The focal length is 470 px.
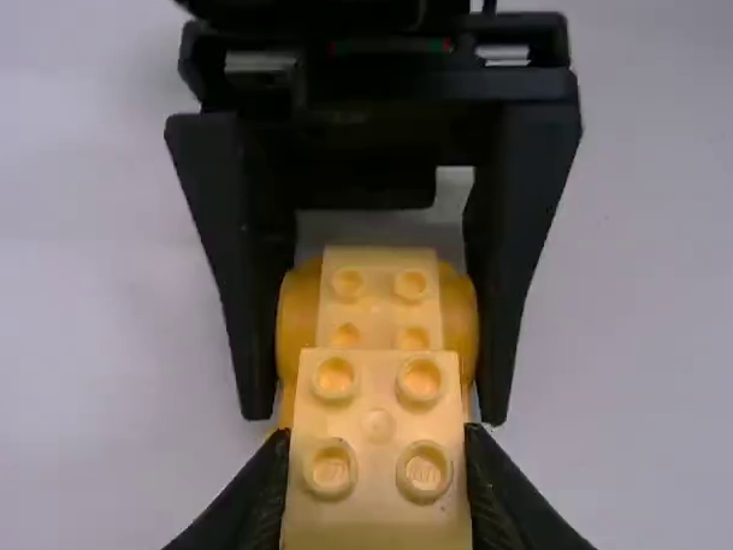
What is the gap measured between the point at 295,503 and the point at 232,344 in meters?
0.051

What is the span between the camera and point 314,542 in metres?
0.079

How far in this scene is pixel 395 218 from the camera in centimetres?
19.1

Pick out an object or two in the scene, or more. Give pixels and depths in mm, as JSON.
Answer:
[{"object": "yellow block", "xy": [380, 404], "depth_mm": 89}]

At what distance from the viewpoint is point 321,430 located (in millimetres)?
88

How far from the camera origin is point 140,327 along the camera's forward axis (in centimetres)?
16.1

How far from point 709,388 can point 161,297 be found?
0.628 feet

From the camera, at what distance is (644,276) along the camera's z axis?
179 millimetres

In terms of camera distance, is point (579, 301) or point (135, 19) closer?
point (579, 301)

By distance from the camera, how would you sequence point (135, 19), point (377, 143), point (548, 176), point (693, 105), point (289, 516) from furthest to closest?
1. point (135, 19)
2. point (693, 105)
3. point (377, 143)
4. point (548, 176)
5. point (289, 516)

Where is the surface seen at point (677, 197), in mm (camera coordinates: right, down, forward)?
(137, -34, 203)

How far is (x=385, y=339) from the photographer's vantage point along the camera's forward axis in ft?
0.378

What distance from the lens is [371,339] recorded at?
116 millimetres

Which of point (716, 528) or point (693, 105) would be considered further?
point (693, 105)

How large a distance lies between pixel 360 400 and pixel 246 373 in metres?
0.045

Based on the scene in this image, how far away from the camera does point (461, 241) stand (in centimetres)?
18.6

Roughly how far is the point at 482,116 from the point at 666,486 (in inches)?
4.80

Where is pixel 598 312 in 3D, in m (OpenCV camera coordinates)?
(0.085, 0.014, 0.170)
